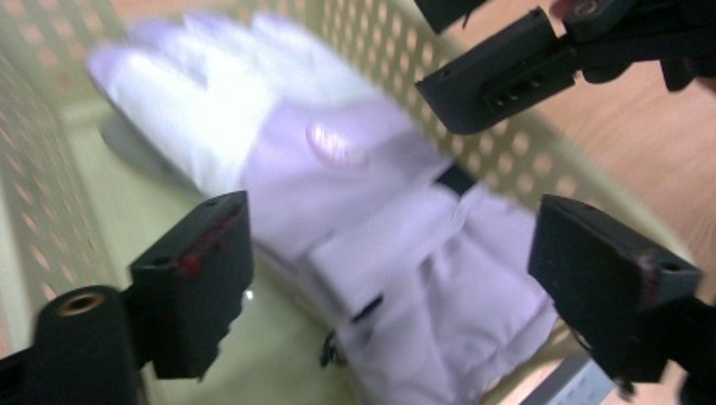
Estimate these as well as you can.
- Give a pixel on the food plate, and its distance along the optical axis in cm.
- The camera can't see the food plate from here.
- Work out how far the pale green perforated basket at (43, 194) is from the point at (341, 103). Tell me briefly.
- Roughly 13.7 centimeters.
